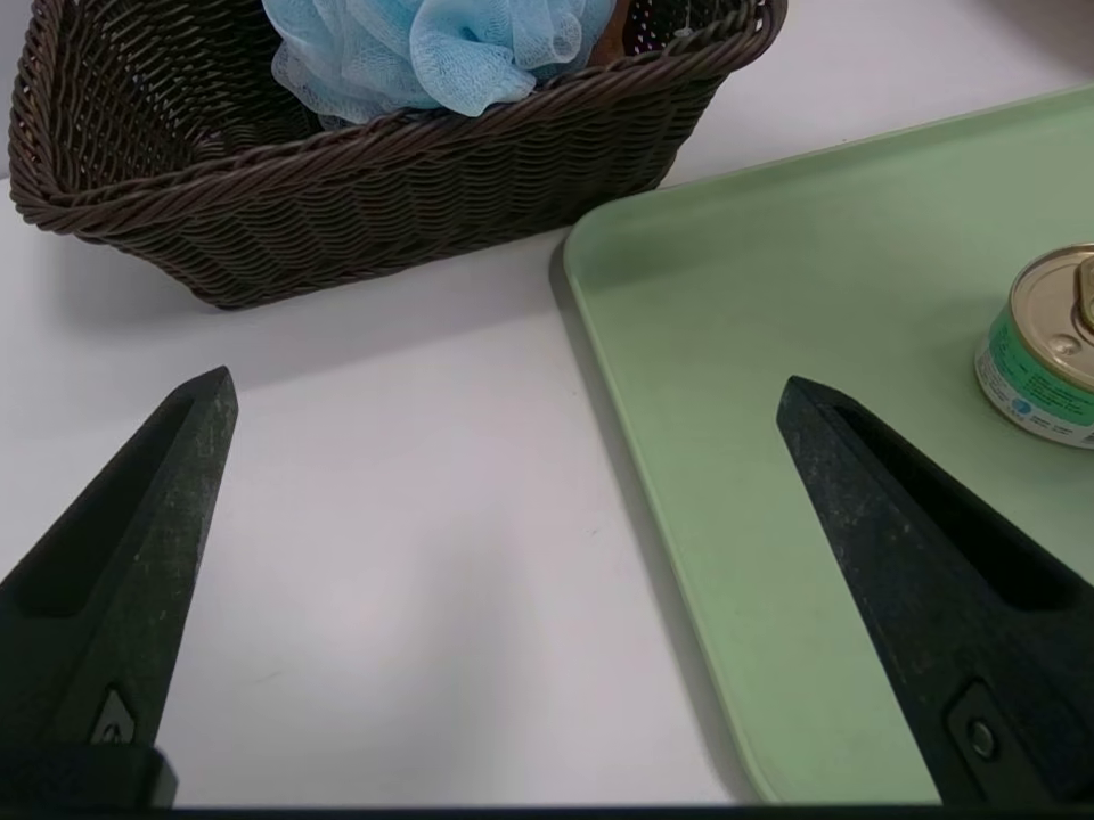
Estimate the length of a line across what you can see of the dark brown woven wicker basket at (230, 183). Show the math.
Actual size ≈ 27.3 cm
Opposite edges: (9, 154), (675, 154)
Apparent size = 675 − 9 = 666 px
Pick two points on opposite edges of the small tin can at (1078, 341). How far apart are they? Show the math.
Actual size ≈ 7.1 cm
Opposite edges: (1078, 245), (1078, 447)
Apparent size = 447 − 245 = 202 px
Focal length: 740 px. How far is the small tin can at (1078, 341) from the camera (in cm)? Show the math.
Distance = focal length × actual size / apparent size = 740 × 7.1 / 202 = 26.0 cm
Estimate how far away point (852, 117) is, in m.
0.366
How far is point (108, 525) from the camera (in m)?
0.085
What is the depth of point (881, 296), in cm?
30.3
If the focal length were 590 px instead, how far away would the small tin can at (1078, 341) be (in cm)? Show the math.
Distance = focal length × actual size / apparent size = 590 × 7.1 / 202 = 20.7 cm
